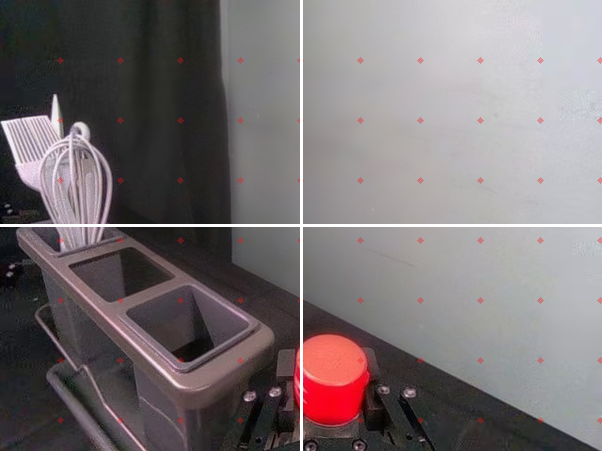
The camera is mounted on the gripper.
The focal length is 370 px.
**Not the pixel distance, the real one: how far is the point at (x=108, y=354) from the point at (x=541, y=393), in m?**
Approx. 0.704 m.

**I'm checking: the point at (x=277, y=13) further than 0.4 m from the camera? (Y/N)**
Y.

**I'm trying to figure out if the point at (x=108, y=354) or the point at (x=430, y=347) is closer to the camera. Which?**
The point at (x=108, y=354).

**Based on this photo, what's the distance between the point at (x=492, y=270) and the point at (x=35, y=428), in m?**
Approx. 0.655 m.

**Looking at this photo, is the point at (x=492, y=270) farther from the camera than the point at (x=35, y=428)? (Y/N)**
Y.

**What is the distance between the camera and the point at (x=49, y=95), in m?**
Approx. 0.721 m.

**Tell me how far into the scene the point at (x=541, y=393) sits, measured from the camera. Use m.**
Approx. 0.650 m.

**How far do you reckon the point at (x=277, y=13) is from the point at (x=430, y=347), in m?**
Approx. 0.756 m.

